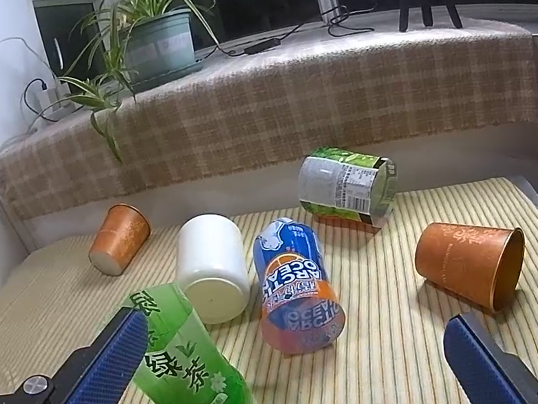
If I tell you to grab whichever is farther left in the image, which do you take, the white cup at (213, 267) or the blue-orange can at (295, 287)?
the white cup
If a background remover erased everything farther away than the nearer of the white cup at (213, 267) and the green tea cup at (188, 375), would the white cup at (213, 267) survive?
no
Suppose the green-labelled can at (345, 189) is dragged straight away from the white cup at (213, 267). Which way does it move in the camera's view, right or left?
right
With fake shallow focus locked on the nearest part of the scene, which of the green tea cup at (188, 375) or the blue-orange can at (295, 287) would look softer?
the blue-orange can
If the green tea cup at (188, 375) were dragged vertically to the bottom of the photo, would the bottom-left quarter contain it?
yes
